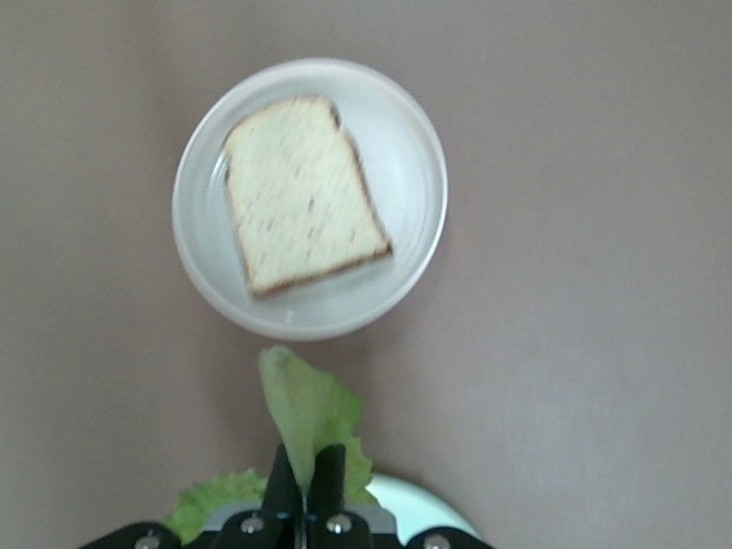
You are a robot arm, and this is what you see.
Judging by depth only, is pixel (133, 40) nearer to the viewer than pixel (632, 286)? No
Judging by depth only, is pixel (122, 474) nearer to the viewer than pixel (248, 478)? No
distance camera pixel (96, 225) 468 mm, roughly.
depth of pixel (486, 373) I'd estimate 415 mm.
distance camera pixel (63, 256) Pixel (63, 256) sits about 468 mm away.
